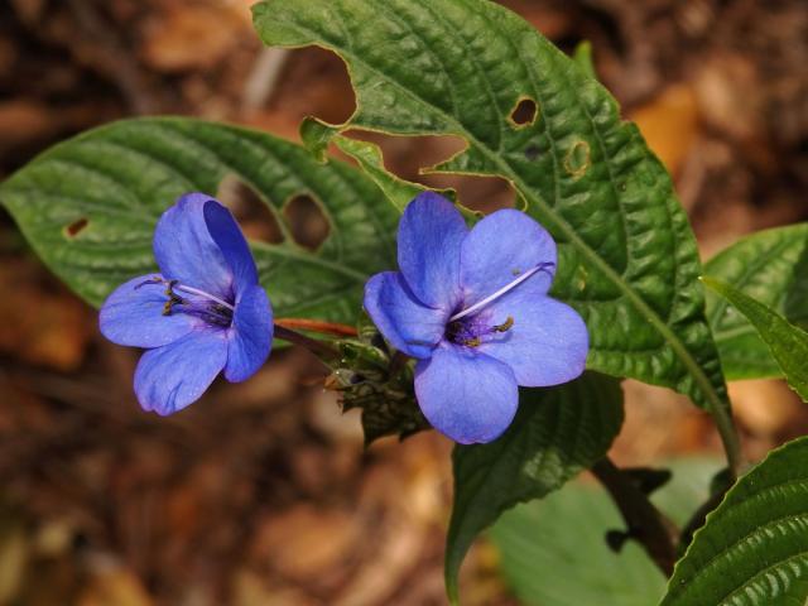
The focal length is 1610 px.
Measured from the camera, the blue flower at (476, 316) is 0.226 m away.
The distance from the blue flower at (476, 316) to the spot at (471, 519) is 0.031 m.
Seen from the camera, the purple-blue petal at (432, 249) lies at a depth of 0.218 m.
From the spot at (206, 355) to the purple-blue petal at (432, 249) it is 0.034 m.
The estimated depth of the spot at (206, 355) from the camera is 0.218 m.
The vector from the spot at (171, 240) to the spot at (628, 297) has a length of 0.070 m.
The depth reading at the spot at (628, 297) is 0.244 m.
